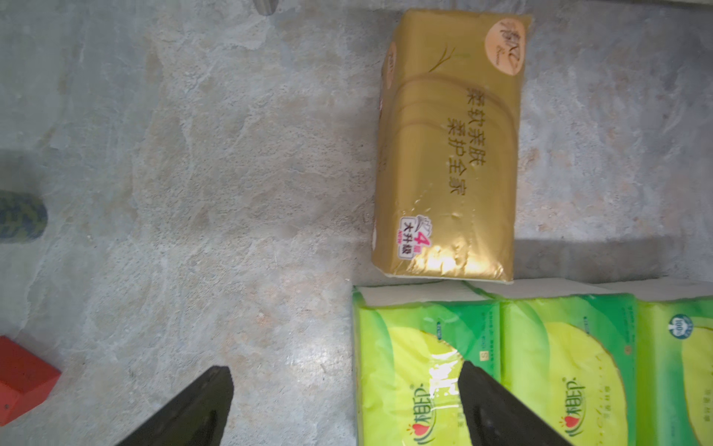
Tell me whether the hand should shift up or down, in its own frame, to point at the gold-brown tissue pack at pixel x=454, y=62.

Go up.

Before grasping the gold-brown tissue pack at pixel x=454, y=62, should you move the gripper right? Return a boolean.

True

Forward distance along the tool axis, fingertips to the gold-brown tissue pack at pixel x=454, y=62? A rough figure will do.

0.11 meters more.

